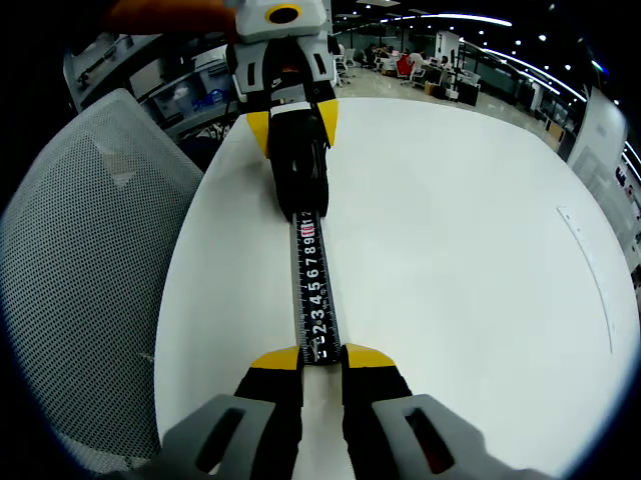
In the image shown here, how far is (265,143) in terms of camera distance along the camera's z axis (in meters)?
0.181

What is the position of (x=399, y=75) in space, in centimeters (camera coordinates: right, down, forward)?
(176.2, -404.9, 350.7)

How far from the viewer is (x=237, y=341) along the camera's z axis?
132mm

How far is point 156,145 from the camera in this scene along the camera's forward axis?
0.190m

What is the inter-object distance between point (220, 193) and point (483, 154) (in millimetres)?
430

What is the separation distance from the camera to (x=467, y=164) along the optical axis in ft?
0.818

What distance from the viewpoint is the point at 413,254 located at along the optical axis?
165mm

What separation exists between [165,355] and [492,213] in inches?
14.16

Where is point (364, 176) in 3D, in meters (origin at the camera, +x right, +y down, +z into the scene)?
(0.046, -0.081, 0.230)

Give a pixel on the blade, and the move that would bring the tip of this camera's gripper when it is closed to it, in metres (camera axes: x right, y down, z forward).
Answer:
(314,289), offset (-0.010, -0.033, 0.016)

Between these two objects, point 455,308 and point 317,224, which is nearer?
point 455,308

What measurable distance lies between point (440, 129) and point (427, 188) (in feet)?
0.758

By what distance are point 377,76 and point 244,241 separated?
5975 millimetres

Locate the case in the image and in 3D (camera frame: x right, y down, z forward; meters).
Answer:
(298, 165), at (-0.020, -0.066, 0.160)

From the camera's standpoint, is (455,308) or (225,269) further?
(225,269)

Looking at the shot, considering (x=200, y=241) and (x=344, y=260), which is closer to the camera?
(x=344, y=260)

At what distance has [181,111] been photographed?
73.2 centimetres

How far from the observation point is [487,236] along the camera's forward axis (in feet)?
0.561

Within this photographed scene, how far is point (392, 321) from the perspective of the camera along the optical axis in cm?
13.5
